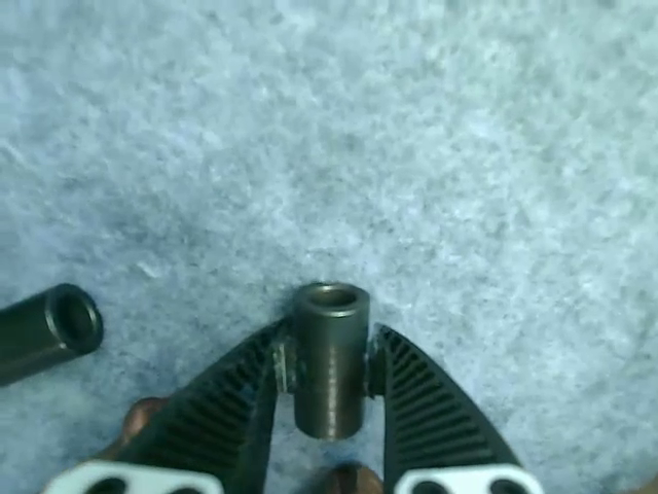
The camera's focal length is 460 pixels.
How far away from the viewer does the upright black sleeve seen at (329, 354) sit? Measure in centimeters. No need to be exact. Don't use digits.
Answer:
Ten centimetres.
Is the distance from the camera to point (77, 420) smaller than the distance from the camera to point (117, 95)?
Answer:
No.
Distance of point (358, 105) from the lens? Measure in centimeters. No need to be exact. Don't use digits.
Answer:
Ten centimetres.
